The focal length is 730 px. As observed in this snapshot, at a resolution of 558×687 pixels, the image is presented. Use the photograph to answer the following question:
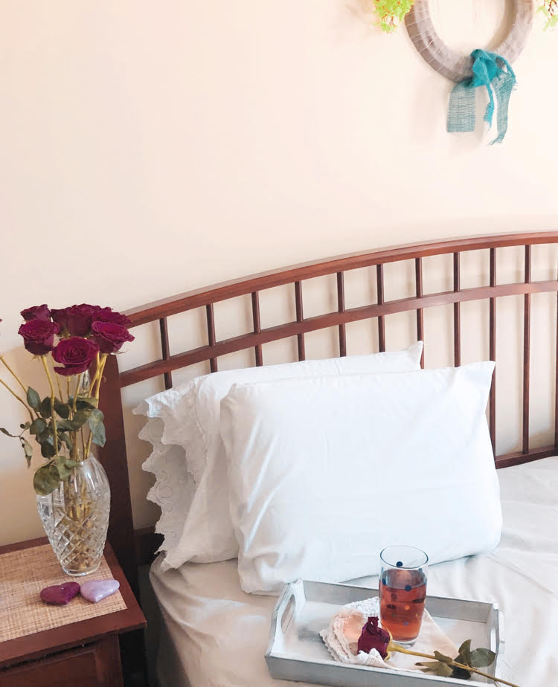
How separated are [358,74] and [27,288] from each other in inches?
35.6

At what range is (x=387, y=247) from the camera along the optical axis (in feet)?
5.92

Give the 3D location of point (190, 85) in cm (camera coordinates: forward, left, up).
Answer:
(156, 19, 55)

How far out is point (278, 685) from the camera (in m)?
1.09

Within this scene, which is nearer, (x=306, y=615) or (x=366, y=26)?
(x=306, y=615)

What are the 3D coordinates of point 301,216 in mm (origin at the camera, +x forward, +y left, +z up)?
(1725, -54, 301)

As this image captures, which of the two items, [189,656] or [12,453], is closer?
[189,656]

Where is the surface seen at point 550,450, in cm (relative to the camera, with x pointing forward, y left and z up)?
(207, -77, -30)

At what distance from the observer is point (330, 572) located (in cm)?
134

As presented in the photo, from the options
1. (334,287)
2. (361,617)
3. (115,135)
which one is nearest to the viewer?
(361,617)

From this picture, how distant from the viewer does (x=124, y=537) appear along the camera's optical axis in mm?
1583

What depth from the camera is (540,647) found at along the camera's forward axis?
3.79 feet

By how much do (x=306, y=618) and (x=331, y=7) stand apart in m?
1.31

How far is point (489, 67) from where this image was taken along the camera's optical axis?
1802 mm

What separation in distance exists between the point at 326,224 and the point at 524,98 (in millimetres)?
653

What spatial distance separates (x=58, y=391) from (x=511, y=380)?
4.07 ft

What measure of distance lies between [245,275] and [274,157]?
0.28 m

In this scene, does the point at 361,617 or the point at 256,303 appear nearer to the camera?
the point at 361,617

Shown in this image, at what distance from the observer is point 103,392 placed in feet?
4.96

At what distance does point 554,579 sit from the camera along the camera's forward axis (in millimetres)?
1358

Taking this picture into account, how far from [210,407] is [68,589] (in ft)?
1.39

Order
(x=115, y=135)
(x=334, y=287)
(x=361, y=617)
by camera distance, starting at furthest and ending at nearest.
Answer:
1. (x=334, y=287)
2. (x=115, y=135)
3. (x=361, y=617)

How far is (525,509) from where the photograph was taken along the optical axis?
5.44ft
